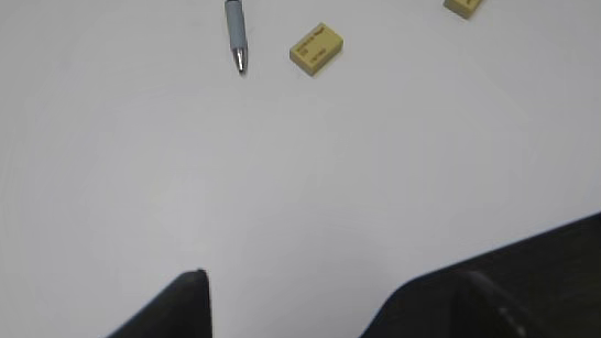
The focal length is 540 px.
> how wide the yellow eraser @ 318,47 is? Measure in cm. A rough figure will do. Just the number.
2
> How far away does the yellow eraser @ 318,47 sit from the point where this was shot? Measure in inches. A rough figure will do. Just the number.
14
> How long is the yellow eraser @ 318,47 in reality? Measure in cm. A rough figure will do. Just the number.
3
